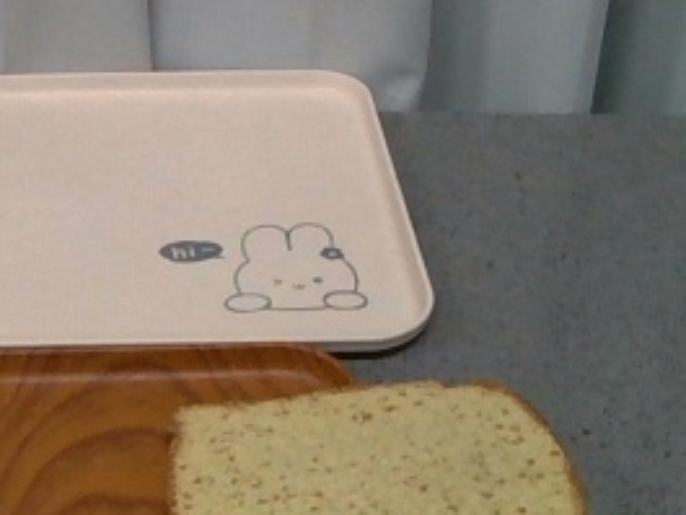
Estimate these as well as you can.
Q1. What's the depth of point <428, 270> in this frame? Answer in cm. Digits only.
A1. 53

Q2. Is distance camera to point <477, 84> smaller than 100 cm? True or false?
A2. True

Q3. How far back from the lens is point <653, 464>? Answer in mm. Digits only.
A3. 435

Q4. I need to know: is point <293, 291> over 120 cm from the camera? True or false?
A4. False

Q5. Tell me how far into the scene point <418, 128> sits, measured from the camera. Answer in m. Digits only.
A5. 0.64

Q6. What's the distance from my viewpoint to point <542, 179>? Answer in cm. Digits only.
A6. 61

